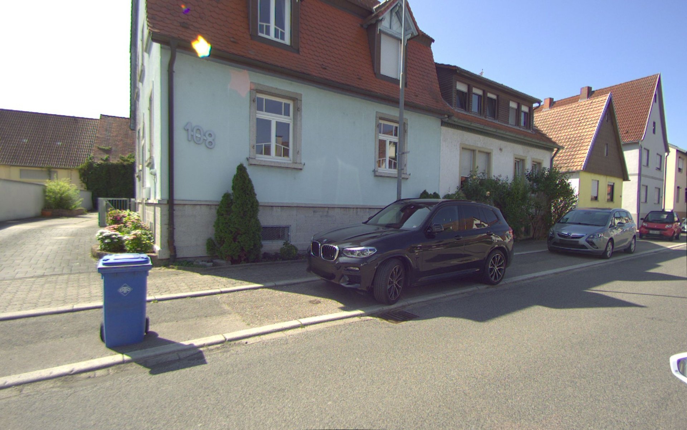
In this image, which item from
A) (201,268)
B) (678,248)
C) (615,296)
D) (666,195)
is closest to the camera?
(615,296)

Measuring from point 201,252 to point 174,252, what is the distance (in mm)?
557

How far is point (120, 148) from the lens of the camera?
122 ft

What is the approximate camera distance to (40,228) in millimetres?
13076

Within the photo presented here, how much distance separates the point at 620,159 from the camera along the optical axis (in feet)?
89.9

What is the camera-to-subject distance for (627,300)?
5.96 meters

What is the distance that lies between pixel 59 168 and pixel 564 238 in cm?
4205

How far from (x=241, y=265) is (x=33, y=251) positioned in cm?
517

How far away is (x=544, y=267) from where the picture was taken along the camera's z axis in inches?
356

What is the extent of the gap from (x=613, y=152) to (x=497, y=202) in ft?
46.6

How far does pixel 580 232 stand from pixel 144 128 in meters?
13.6

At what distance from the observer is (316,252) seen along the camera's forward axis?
5.86 meters

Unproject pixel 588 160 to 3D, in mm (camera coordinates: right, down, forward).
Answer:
(14632, -3296, 21236)

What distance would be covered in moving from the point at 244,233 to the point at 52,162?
122ft

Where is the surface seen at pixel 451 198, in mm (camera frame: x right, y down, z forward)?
(3807, -653, 12683)

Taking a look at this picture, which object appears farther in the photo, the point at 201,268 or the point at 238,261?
the point at 238,261

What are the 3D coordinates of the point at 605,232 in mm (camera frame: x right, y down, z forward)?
(8492, 464, 11526)

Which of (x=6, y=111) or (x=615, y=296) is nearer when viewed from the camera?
(x=615, y=296)

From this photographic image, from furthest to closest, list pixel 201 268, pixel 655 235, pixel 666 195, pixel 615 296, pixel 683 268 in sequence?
pixel 666 195, pixel 655 235, pixel 683 268, pixel 201 268, pixel 615 296

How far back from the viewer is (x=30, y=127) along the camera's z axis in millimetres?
35443

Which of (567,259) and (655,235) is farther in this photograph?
(655,235)

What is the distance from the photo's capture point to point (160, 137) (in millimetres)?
7493

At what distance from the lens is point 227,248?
7.66 meters
